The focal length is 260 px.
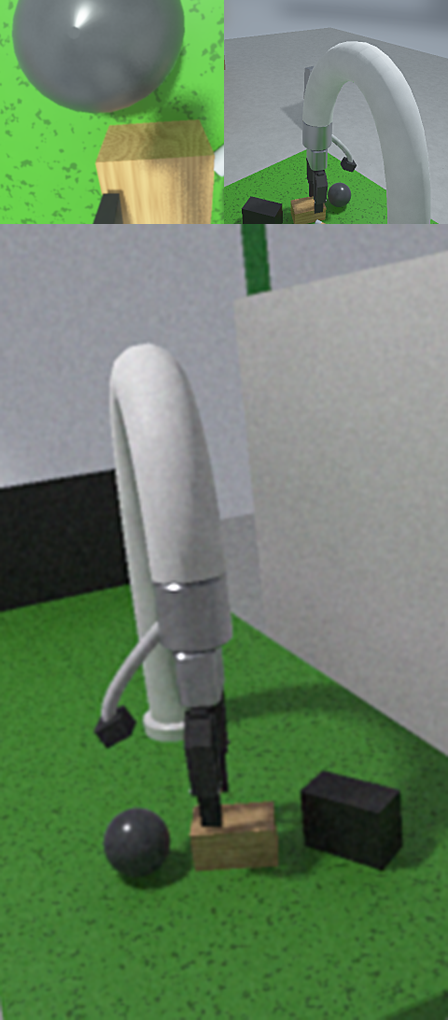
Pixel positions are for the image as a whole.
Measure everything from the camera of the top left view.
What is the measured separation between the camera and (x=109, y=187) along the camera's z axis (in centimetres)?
11.6

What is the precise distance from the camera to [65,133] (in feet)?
0.515

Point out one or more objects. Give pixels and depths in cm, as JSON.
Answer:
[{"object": "ball", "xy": [98, 28], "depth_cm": 7.0}, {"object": "block", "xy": [161, 194], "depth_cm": 11.4}]

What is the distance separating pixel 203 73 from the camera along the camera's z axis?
0.437 ft

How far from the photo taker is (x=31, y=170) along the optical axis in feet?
0.558

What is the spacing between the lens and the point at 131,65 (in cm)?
7.7

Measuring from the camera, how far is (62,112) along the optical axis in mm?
153

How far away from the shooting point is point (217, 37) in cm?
12.6
